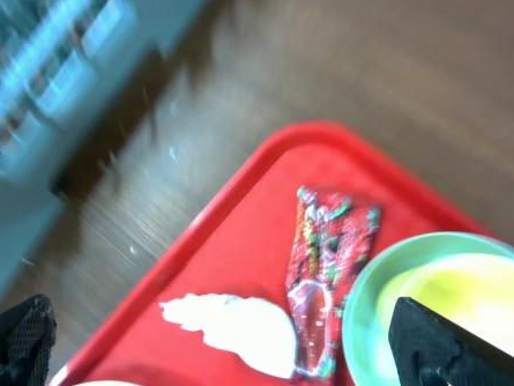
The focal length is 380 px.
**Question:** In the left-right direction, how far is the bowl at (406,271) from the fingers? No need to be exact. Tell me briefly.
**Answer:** Maybe 11 cm to the right.

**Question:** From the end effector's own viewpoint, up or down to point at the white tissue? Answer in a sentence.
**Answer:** Shift down, then it points at the white tissue.

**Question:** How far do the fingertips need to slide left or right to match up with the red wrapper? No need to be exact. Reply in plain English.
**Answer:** 8 cm to the right to line up with the red wrapper.

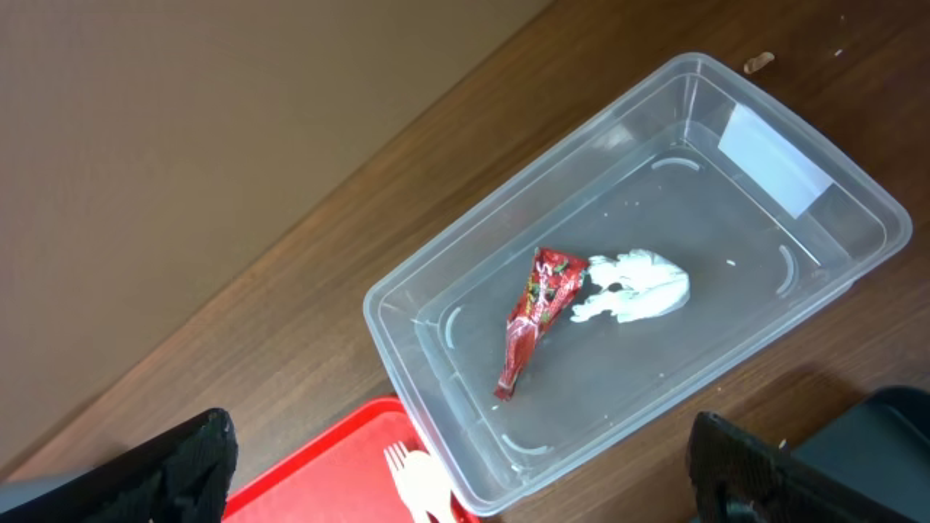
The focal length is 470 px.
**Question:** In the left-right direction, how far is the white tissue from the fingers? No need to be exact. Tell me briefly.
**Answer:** Maybe 15 cm to the right.

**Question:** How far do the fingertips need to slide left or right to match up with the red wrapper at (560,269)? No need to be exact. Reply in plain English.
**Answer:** 8 cm to the right to line up with the red wrapper.

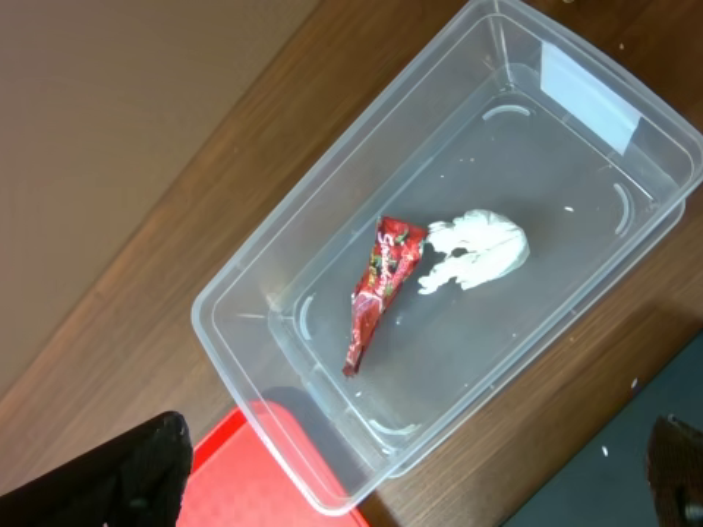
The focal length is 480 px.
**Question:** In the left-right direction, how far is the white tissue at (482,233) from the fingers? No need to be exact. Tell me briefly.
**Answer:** Maybe 5 cm to the right.

